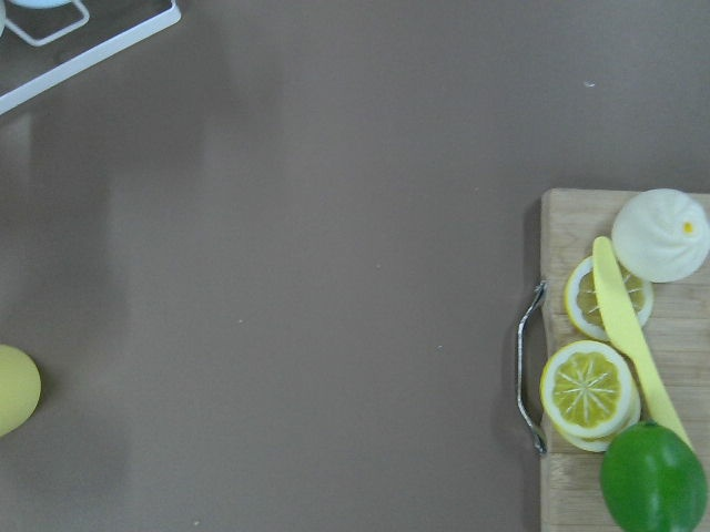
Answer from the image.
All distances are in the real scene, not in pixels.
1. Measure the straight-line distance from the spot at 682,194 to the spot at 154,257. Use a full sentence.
In the real scene, the spot at 682,194 and the spot at 154,257 are separated by 34.5 cm, point to point.
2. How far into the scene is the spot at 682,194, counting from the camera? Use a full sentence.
The z-distance from the camera to the spot at 682,194 is 32.1 cm.
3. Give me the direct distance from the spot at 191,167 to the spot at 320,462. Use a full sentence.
In the real scene, the spot at 191,167 and the spot at 320,462 are separated by 22.0 cm, point to point.
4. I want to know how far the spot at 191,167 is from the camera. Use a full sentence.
In camera coordinates, the spot at 191,167 has a depth of 36.0 cm.
